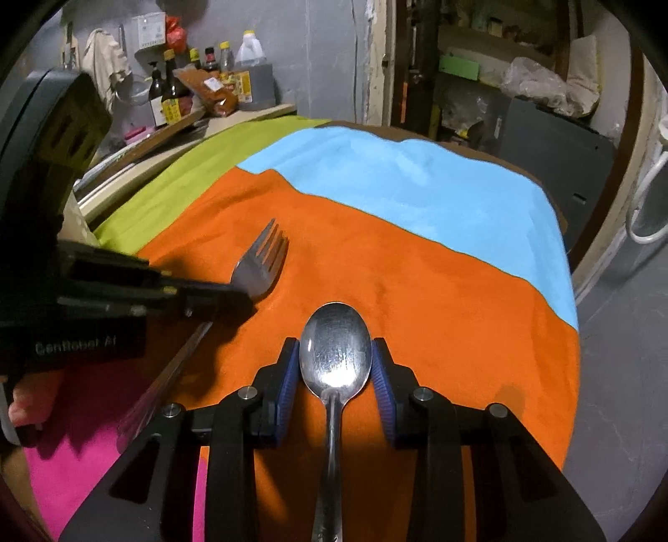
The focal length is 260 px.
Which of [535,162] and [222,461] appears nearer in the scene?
[222,461]

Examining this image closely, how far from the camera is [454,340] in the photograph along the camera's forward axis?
0.123 m

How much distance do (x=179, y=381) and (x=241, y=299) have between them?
6.0 cm

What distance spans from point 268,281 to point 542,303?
0.590 feet

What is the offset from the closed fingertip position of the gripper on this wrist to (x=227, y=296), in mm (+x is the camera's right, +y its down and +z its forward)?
(-56, -27, 0)

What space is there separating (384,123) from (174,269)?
609 millimetres

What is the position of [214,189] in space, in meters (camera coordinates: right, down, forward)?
(-0.117, -0.089, 0.228)

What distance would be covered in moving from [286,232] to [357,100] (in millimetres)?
542

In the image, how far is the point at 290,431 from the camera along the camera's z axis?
99 millimetres

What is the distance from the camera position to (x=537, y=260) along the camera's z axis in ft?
0.498

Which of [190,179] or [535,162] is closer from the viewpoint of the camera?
[190,179]

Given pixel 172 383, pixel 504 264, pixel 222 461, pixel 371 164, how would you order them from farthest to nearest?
pixel 371 164
pixel 504 264
pixel 172 383
pixel 222 461

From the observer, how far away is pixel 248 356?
0.406 feet

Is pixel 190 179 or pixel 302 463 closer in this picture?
pixel 302 463

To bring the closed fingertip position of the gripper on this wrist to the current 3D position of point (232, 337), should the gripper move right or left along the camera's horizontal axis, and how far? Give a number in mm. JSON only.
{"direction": "left", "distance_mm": 55}

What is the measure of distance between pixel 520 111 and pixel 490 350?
910 millimetres

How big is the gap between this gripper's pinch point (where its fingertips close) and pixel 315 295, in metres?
0.034

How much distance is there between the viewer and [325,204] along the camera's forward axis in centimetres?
20.6

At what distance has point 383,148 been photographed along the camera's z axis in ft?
0.863

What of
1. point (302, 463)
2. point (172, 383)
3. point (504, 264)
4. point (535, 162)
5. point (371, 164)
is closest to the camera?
point (302, 463)

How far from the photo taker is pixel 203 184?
24.1 centimetres

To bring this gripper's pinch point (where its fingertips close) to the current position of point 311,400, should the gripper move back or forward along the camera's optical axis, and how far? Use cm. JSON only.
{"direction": "back", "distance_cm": 2.0}

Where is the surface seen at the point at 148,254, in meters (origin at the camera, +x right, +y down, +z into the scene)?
(-0.157, -0.020, 0.179)

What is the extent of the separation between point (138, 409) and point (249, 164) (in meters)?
0.252

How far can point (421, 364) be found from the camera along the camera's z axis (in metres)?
0.118

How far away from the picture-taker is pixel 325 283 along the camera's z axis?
15.4 centimetres

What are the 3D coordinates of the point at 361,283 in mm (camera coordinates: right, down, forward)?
(18, 3, 153)
